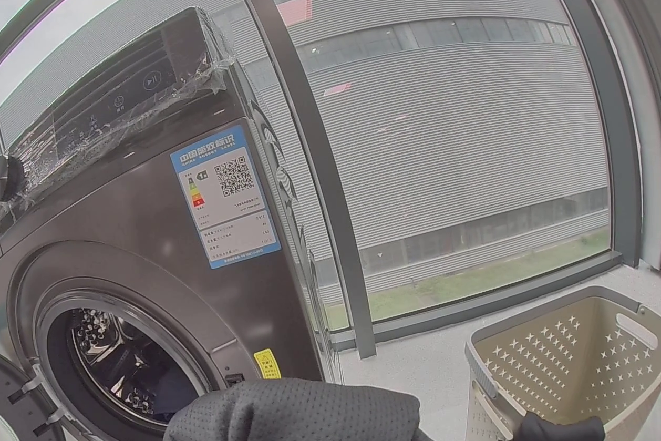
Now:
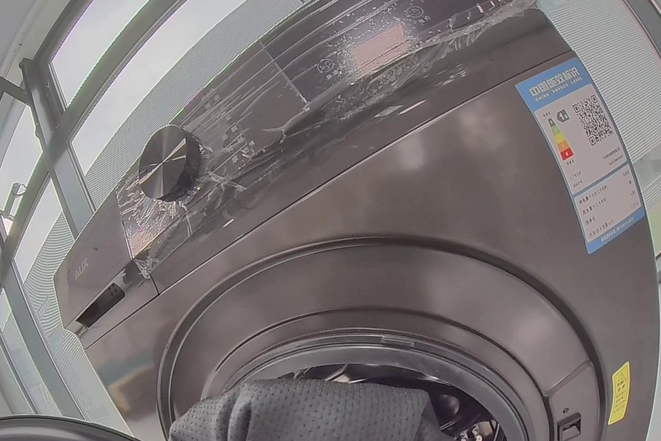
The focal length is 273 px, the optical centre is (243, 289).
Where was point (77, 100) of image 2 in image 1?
[5, 32]
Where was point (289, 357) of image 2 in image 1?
[65, 302]
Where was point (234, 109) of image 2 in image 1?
[34, 152]
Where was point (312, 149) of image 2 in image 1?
[64, 186]
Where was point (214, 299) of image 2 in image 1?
[30, 262]
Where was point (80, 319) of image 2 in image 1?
out of view
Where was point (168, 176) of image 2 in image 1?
[1, 187]
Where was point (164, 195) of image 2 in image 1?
[0, 198]
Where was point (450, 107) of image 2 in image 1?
[128, 169]
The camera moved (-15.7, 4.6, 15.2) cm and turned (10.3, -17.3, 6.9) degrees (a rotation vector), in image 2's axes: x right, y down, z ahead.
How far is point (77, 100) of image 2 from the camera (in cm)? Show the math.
Match in image 1: (5, 32)
Lens distortion: too large to triangulate
Depth by eye: about 131.4 cm
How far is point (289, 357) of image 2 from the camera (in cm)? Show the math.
Match in image 1: (65, 302)
Lens distortion: too large to triangulate
Depth by eye: about 20.7 cm
